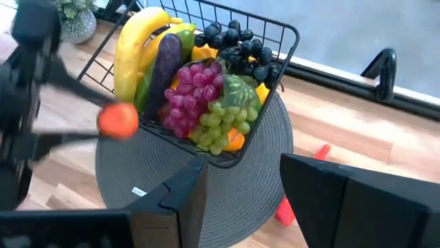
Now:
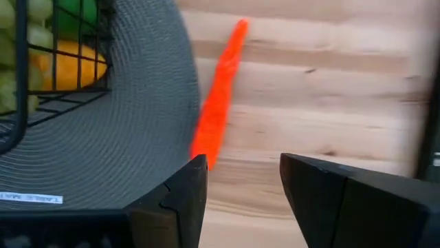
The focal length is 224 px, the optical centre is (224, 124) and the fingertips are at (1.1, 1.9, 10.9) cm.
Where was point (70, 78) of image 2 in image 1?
[233, 144]
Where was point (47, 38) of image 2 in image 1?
[248, 128]
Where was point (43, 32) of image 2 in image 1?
[247, 125]
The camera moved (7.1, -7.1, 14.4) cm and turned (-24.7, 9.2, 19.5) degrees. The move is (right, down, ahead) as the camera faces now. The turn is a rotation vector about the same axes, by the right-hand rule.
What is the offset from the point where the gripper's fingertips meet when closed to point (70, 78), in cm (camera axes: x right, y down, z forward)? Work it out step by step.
Match in image 1: (233, 144)
Lens distortion: small
Corrected for the turn = (233, 144) rotated by (24.7, -9.2, -19.5) degrees = (186, 48)
Parallax in x = 186 − 70 = 116 px
Pixels from centre = 186 − 224 = -38 px
Depth = (focal length × move right − pixels from centre × move ahead) ÷ parallax = (224 × 7.1 − (-38) × 14.4) ÷ 116 = (1590.4 − (-547.2)) ÷ 116 = 2137.6 ÷ 116 = 18.4 cm
Right of the camera ≈ -12.9 cm
Down from the camera ≈ -3.8 cm
From the fingertips = (right, down, depth) − fingertips = (-12.9, -3.8, 18.4) − (1.1, 1.9, 10.9) = (-14.0, -5.7, 7.5) cm
Would closing now pinch that exact spot? no
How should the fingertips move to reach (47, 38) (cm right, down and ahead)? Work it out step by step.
Match in image 1: (248, 128)
Lens distortion: small
Corrected for the turn = (248, 128) rotated by (24.7, -9.2, -19.5) degrees = (195, 25)
Parallax in x = 195 − 47 = 148 px
Pixels from centre = 195 − 224 = -29 px
Depth = (focal length × move right − pixels from centre × move ahead) ÷ parallax = (224 × 7.1 − (-29) × 14.4) ÷ 148 = (1590.4 − (-417.6)) ÷ 148 = 2008 ÷ 148 = 13.6 cm
Right of the camera ≈ -10.9 cm
Down from the camera ≈ -5.3 cm
From the fingertips = (right, down, depth) − fingertips = (-10.9, -5.3, 13.6) − (1.1, 1.9, 10.9) = (-12.0, -7.2, 2.7) cm
Would closing now pinch that exact spot? no
